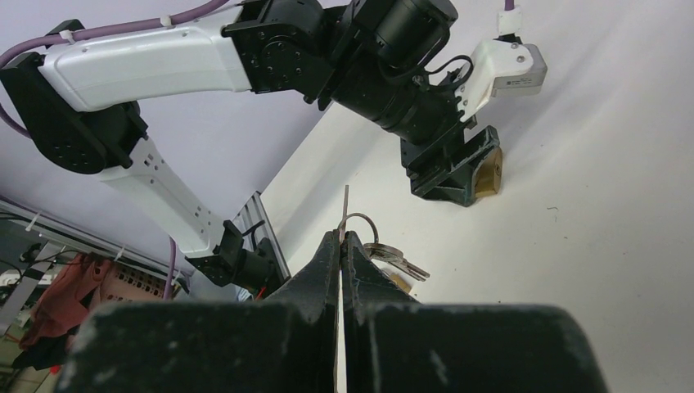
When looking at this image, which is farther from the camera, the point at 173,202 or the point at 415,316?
the point at 173,202

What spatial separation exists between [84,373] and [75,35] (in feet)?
1.28

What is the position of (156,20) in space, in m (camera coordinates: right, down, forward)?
(-0.160, -0.150, 0.297)

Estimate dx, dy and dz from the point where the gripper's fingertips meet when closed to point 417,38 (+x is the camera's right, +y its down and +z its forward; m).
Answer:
(0.057, -0.139, 0.119)

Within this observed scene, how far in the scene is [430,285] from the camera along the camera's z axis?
15.64 inches

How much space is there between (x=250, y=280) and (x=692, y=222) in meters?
0.55

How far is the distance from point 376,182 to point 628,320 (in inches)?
14.31

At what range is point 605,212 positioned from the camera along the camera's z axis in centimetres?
30.7

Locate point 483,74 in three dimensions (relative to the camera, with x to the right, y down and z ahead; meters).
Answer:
(0.114, -0.102, 0.292)

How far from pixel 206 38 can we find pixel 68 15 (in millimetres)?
552

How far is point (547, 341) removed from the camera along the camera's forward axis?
3.2 centimetres

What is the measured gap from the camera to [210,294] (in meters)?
0.77

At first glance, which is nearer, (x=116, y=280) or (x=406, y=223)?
(x=406, y=223)

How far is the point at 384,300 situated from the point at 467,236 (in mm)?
343

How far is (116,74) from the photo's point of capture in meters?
0.30

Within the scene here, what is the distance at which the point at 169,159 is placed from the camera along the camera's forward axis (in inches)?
31.21

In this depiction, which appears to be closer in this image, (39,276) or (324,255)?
(324,255)

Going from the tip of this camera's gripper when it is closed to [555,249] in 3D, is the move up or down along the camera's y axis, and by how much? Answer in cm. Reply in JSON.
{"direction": "down", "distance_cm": 3.0}

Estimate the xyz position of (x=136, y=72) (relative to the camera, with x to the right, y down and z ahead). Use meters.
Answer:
(-0.181, -0.108, 0.303)

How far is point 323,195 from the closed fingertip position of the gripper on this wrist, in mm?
515

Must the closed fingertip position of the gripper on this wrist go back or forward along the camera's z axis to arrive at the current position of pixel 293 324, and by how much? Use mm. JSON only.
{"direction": "back", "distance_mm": 112}

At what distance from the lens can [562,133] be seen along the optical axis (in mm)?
375

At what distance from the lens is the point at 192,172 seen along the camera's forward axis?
0.82 m

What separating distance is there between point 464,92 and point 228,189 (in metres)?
0.69

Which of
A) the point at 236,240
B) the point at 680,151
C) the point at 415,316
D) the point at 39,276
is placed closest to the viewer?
the point at 415,316

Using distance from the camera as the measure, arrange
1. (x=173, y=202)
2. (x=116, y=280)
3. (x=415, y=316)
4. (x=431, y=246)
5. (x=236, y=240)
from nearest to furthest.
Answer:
(x=415, y=316) < (x=431, y=246) < (x=173, y=202) < (x=236, y=240) < (x=116, y=280)

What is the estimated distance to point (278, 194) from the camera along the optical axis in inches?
31.62
